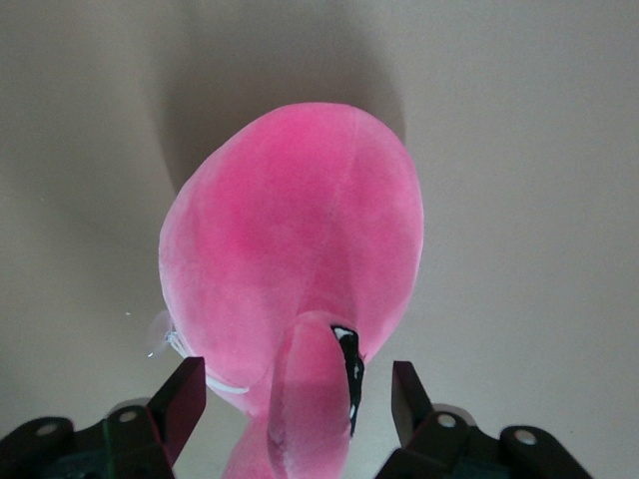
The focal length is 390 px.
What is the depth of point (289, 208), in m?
0.159
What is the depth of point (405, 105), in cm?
22.0
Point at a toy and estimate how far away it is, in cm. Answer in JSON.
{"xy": [300, 230], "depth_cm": 15.6}
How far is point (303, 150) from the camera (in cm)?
16.7
